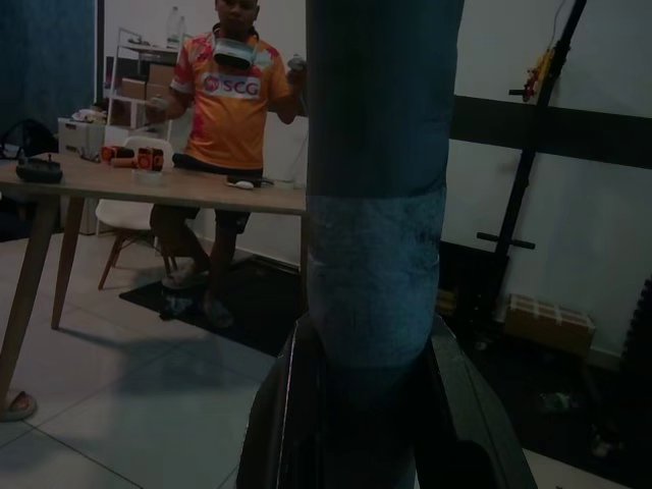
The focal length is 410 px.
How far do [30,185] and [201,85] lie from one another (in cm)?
80.1

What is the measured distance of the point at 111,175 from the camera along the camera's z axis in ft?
4.00

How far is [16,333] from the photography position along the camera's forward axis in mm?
1054

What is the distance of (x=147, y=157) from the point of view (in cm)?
138.2

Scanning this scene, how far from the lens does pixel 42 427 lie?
1106mm

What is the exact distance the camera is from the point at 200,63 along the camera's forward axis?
1.56 m

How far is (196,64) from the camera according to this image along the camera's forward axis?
1.56m

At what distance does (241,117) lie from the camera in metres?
1.60

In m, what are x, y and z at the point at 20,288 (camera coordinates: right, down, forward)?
(-0.799, 0.117, 1.062)

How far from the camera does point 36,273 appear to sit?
1.07 m

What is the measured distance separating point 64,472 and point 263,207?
2.633ft

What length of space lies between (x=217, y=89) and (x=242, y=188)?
488 millimetres

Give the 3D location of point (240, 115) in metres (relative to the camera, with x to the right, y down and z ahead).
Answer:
(-0.345, -0.497, 1.601)

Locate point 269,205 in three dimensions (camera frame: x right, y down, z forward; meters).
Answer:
(-0.167, -0.105, 1.146)

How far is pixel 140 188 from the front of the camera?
3.583ft
